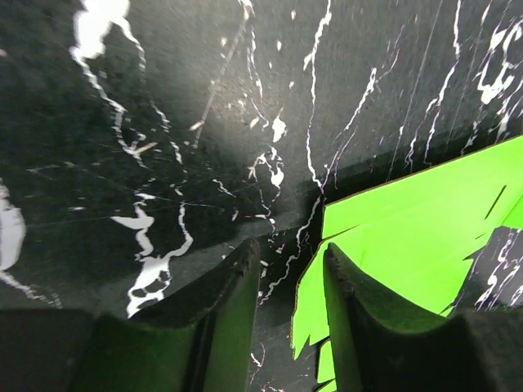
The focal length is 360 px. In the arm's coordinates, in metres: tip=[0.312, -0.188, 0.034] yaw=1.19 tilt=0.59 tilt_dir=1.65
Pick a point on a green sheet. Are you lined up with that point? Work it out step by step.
Green sheet: pixel (410, 226)
Where the gripper would land: (271, 219)
Gap right in the image ≈ 0.085 m
Gap up in the image ≈ -0.033 m
Image right, in the arm's axes = (cos(yaw), sin(yaw)) = (cos(1.19), sin(1.19)) = (0.372, 0.928)
Image up, in the arm's axes = (-sin(yaw), cos(yaw)) = (-0.928, 0.372)
Move = gap right · image right + gap up · image up = 0.085 · (0.372, 0.928) + (-0.033) · (-0.928, 0.372) = (0.062, 0.067) m
Goal = tip + move = (0.312, -0.188) + (0.062, 0.067) = (0.374, -0.121) m
Distance to move = √(0.062² + 0.067²) = 0.091 m
Lined up (within 0.02 m)? 0.091 ≥ 0.02, so no
